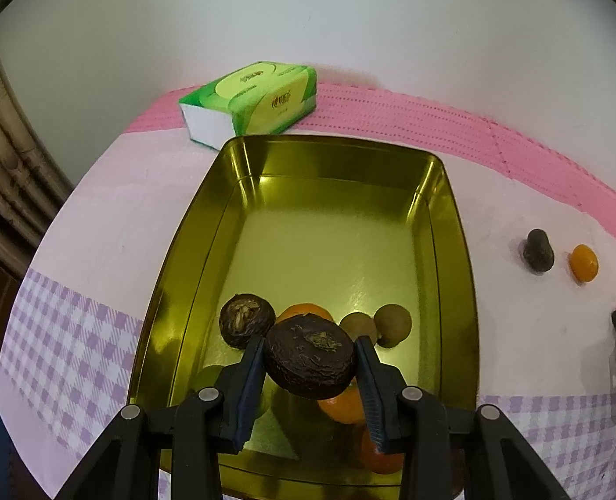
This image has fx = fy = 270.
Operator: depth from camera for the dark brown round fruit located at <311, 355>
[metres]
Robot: I'd estimate 0.098m.
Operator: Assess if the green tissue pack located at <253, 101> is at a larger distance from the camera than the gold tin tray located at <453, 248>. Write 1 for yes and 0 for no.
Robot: 1
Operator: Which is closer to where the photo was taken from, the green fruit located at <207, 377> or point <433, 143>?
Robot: The green fruit located at <207, 377> is closest.
